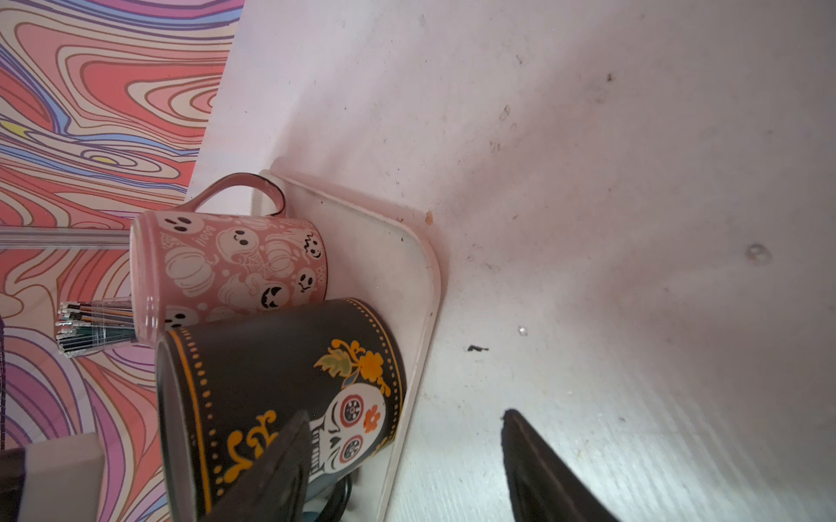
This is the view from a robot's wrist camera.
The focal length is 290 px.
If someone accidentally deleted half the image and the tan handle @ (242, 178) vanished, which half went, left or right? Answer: left
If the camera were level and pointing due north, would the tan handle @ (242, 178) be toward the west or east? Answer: west
